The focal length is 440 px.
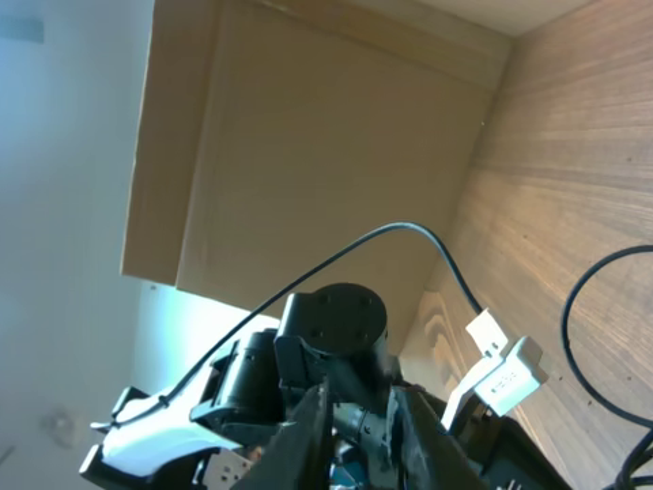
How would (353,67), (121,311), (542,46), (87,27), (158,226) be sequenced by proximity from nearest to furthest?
1. (542,46)
2. (353,67)
3. (158,226)
4. (87,27)
5. (121,311)

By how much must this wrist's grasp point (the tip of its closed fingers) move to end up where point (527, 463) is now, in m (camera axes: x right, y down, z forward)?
(0.116, 0.101, 0.168)

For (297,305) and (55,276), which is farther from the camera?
(55,276)

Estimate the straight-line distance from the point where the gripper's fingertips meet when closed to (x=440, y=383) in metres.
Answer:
0.759

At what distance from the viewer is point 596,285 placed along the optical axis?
1.411 feet

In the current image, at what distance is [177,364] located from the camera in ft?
8.429

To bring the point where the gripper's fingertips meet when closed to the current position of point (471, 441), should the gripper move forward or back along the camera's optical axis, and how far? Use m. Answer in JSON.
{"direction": "forward", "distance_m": 0.164}

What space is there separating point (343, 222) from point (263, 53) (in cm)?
40.9

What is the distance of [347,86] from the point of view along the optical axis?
3.157ft

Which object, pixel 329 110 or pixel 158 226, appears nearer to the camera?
pixel 329 110

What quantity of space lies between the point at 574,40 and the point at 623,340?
474mm

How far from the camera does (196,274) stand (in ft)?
3.702

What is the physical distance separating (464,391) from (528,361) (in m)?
0.044

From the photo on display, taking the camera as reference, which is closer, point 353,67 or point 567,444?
point 567,444

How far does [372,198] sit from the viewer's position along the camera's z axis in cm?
101.9

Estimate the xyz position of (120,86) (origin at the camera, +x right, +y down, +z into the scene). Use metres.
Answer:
(-0.992, -0.769, 2.219)

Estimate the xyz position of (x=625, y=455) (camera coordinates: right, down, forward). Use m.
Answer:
(0.245, 0.173, 0.339)

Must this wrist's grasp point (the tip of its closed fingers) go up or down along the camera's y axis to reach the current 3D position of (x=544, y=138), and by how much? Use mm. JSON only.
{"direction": "up", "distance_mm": 196}

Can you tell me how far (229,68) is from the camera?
98.2 cm

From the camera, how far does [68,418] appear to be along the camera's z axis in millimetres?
2795

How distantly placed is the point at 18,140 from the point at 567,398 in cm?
272.7

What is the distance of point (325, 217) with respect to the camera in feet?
3.427

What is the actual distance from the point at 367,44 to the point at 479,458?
87.9cm

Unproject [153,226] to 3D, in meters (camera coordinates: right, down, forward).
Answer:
(-0.415, -0.045, 1.103)

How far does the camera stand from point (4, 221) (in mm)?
2488

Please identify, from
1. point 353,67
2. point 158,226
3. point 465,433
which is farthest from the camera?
point 158,226

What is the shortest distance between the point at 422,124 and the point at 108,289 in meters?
2.139
